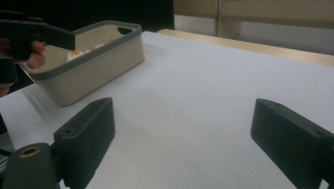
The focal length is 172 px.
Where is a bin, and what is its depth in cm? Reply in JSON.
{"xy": [94, 67], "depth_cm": 36.2}
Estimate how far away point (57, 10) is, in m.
0.814
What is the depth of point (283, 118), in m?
0.073
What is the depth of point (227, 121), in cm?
26.8
